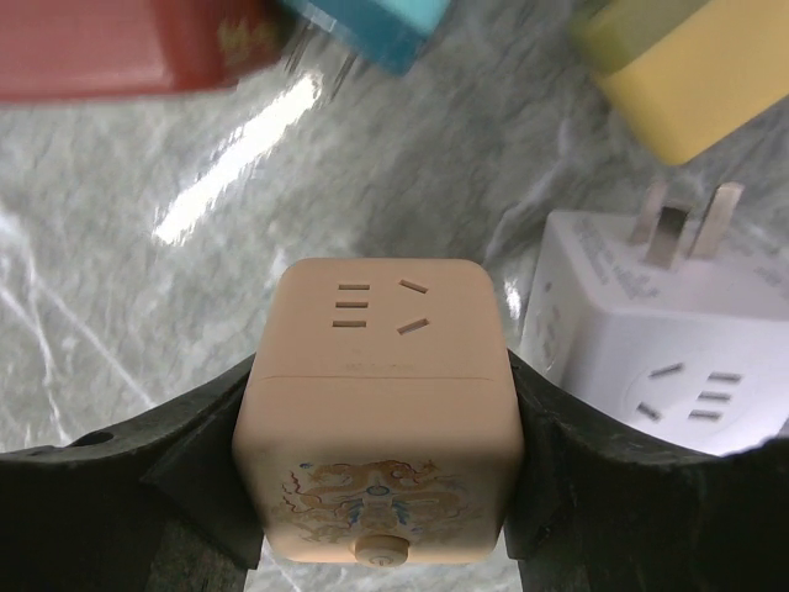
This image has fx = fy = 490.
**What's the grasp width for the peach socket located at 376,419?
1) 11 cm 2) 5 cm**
2) 5 cm

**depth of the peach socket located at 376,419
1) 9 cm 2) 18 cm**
1) 9 cm

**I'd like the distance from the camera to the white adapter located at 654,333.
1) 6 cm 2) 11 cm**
2) 11 cm

